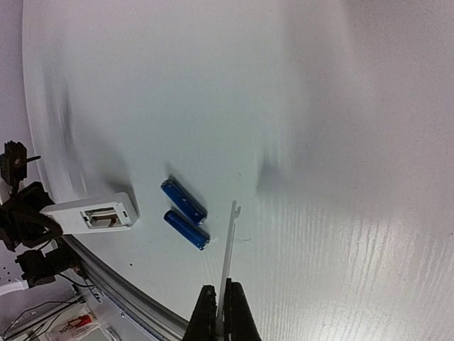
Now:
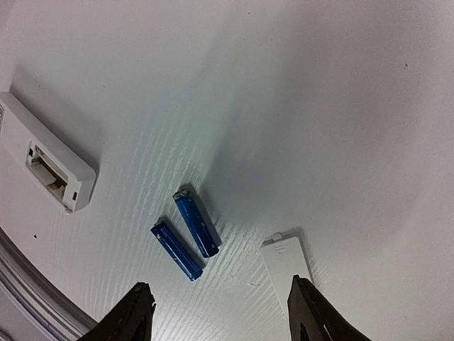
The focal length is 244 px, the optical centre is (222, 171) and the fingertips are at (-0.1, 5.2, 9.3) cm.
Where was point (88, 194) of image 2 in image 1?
[132, 208]
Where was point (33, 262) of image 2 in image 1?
[142, 289]
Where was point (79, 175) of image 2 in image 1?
[118, 200]
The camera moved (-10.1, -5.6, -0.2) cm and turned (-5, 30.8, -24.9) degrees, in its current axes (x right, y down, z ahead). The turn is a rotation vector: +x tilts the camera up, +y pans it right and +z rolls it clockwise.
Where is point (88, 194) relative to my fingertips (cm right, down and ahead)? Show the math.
Same point in image 1: (132, 208)
Lens distortion: large, but it mostly cancels out here
Corrected for the turn = (132, 208) rotated by (5, -30.8, 24.9) degrees = (-82, 99)
Shift in x = -82 - 88 = -170 px
Pixels from centre = -82 - 222 = -304 px
Depth = (focal length · move right - pixels from centre · move ahead) / shift = (244 · (-10.1) - (-304) · (-0.2)) / (-170) = (-2464.4 - 60.8) / (-170) = -2525.2 / (-170) = 14.9 cm
Right of the camera ≈ -9.1 cm
Down from the camera ≈ 1.6 cm
Offset = (right, down, depth) - fingertips = (-9.1, 1.6, 14.9) - (-0.1, 5.2, 9.3) = (-9.0, -3.6, 5.6) cm
Between the fingers? no
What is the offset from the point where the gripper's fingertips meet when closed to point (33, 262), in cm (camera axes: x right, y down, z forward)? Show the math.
Same point in image 1: (142, 289)
Lens distortion: too large to triangulate
Estimated depth ≈ 20.4 cm
Right of the camera ≈ -21.1 cm
Down from the camera ≈ 10.2 cm
Offset = (right, down, depth) - fingertips = (-21.1, 10.2, 20.4) - (-0.1, 5.2, 9.3) = (-21.0, 5.0, 11.1) cm
Between the fingers? no
